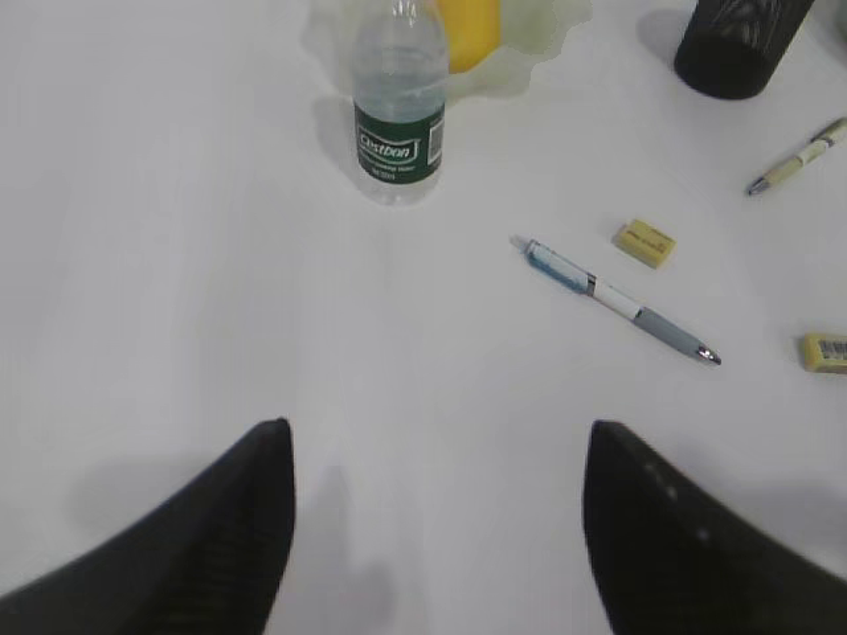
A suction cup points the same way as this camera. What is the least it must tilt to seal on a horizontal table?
32 deg
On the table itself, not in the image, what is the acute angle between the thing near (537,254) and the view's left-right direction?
41 deg
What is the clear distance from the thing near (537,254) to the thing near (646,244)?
1.4 in
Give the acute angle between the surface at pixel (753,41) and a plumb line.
0 deg
